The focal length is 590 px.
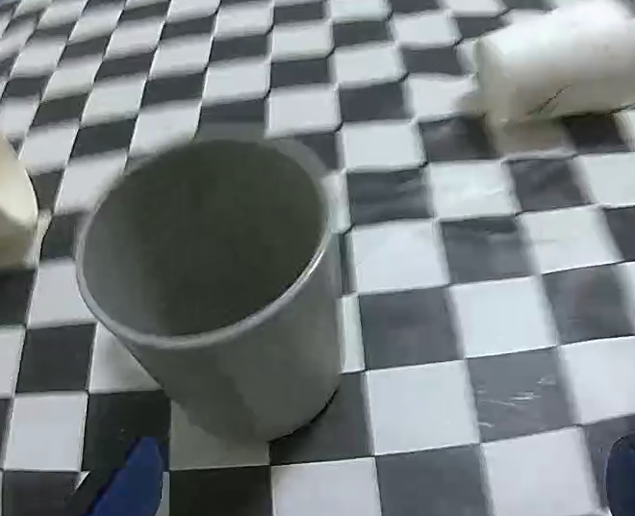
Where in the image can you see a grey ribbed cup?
[234,313]

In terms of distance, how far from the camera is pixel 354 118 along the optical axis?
1.168ft

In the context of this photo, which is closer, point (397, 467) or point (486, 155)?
point (397, 467)

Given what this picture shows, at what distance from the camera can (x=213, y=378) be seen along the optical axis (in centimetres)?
18.8

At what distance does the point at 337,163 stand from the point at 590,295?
15.6 cm

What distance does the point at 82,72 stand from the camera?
0.422 m

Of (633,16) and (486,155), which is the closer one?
(486,155)

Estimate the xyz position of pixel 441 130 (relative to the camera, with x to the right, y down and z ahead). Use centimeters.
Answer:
(7.3, -7.6, 34.4)

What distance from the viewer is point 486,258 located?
0.289 meters

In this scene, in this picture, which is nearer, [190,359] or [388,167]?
[190,359]

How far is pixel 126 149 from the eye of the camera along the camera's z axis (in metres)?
0.362

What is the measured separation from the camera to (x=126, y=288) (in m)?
0.206

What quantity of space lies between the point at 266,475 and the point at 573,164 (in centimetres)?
23.9

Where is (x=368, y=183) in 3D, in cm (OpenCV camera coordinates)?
(2.7, -4.1, 32.5)

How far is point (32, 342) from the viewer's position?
0.287 metres

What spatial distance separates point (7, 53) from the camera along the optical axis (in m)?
0.463

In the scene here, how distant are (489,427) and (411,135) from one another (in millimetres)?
179

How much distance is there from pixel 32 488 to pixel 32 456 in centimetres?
1.6
